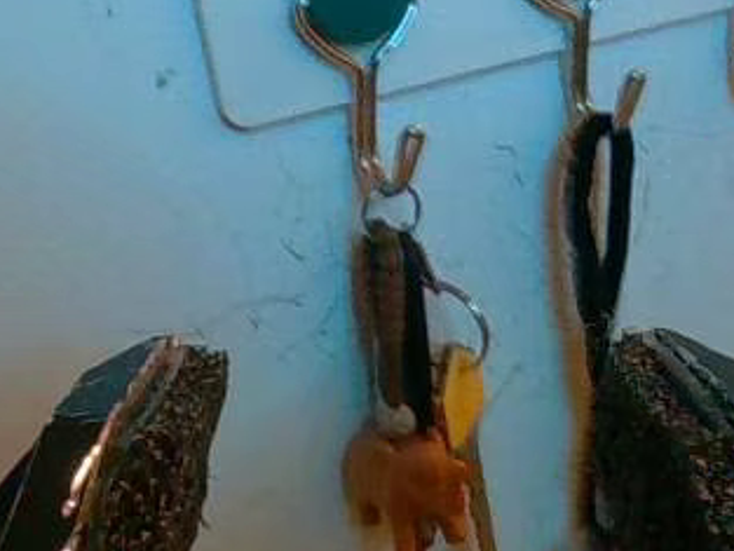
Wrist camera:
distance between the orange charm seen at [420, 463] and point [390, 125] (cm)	6
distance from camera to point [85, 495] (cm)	8
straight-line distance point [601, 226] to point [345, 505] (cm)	7
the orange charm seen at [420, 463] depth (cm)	18
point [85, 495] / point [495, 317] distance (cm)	12
